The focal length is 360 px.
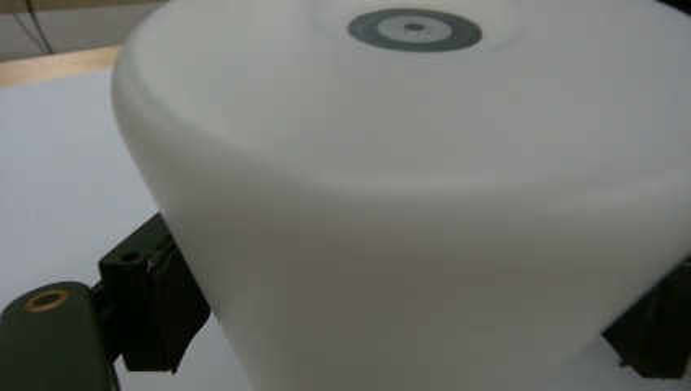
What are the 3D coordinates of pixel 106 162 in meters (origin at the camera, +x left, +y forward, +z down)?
(0.160, 0.236, -0.023)

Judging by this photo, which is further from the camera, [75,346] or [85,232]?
[85,232]

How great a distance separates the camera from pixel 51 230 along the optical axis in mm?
192

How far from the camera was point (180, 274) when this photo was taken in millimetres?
75

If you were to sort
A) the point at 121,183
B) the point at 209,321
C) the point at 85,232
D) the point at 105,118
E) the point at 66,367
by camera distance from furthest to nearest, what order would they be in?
1. the point at 105,118
2. the point at 121,183
3. the point at 85,232
4. the point at 209,321
5. the point at 66,367

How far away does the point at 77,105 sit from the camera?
275 millimetres

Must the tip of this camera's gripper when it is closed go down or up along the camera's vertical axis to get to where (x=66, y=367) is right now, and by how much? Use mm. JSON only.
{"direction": "down", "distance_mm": 17}

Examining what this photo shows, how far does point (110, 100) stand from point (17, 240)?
145 mm

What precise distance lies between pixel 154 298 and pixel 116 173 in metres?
0.199

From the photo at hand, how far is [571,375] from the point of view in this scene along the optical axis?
0.173 metres

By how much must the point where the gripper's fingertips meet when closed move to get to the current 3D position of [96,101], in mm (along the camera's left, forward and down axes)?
(209, 169, -83)

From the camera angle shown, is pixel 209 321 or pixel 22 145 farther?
pixel 22 145

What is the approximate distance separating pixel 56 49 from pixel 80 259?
4.990ft

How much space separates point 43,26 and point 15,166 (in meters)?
1.390

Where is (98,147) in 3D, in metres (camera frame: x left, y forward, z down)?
(0.172, 0.245, -0.034)

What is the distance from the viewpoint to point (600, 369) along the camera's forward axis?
0.177m

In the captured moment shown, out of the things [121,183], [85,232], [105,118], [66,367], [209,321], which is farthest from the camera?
[105,118]

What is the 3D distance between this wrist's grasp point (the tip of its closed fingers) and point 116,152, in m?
0.216

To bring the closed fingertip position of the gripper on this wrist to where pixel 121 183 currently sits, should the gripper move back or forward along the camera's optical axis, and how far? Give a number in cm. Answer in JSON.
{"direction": "forward", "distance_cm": 11.1}

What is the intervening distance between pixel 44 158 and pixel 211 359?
7.16 inches

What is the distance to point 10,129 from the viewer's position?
0.801ft

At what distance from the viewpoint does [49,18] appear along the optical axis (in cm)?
119.3

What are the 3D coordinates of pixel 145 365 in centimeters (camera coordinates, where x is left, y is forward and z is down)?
(4.2, 7.4, 3.6)

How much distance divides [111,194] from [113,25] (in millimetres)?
1494

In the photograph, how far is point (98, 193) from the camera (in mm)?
216

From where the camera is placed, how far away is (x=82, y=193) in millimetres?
214

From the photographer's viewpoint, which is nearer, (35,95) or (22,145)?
(22,145)
